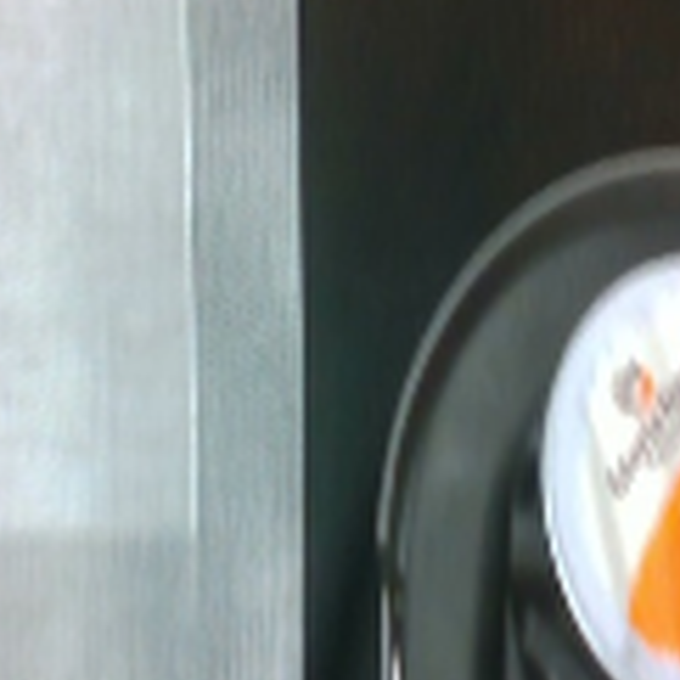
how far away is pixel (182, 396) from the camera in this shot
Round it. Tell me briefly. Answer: Its depth is about 52 cm.
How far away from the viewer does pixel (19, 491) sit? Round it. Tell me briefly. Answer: Roughly 53 cm.
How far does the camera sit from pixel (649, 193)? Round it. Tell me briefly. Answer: Around 25 cm.
